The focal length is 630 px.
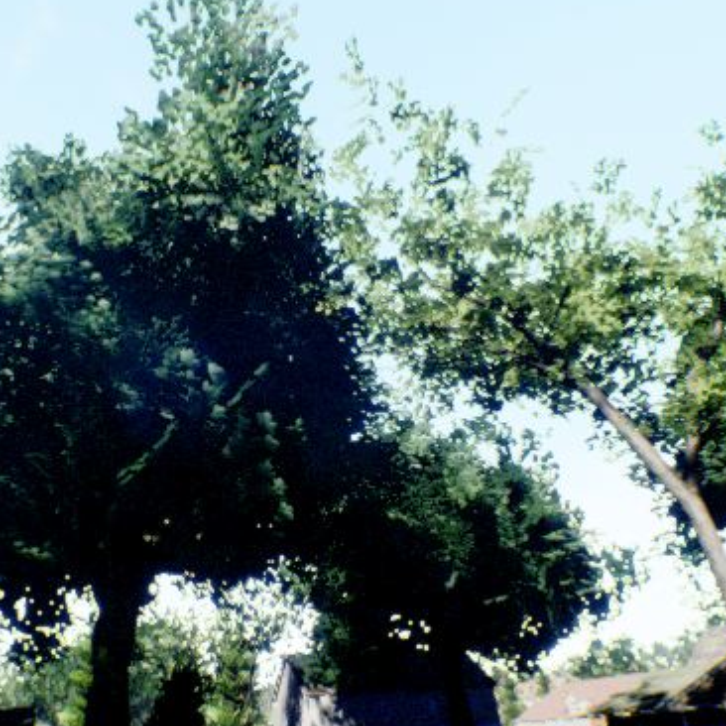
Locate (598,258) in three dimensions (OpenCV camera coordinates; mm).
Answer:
(7381, -3280, 22476)

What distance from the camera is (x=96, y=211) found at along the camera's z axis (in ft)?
62.8

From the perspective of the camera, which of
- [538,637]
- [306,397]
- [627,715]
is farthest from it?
[538,637]

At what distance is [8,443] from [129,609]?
10.7 m

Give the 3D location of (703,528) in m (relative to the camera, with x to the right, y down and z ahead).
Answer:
(9.39, 4.78, 19.27)

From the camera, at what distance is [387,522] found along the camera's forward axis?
4429 centimetres

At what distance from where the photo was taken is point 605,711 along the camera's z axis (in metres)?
38.8

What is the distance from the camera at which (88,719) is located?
23.6 meters

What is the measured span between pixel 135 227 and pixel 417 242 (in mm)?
9457

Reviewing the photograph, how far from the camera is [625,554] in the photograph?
55.2 metres

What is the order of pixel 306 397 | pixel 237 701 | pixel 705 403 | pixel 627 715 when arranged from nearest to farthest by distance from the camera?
pixel 705 403
pixel 306 397
pixel 627 715
pixel 237 701

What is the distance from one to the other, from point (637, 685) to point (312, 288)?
35.3 m

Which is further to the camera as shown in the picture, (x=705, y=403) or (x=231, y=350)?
(x=231, y=350)

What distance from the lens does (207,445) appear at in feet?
64.2

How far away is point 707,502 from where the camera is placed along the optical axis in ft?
156

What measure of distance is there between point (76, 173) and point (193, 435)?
44.3 feet

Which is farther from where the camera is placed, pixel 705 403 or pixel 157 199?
pixel 705 403

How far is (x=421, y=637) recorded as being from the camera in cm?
5394

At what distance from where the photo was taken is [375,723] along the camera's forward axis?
5813 cm

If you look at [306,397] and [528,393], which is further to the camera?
[306,397]

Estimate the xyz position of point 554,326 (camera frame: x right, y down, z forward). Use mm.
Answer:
(6247, -1146, 23012)

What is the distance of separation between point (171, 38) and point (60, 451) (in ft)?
51.6

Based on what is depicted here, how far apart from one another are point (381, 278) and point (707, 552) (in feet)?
48.2
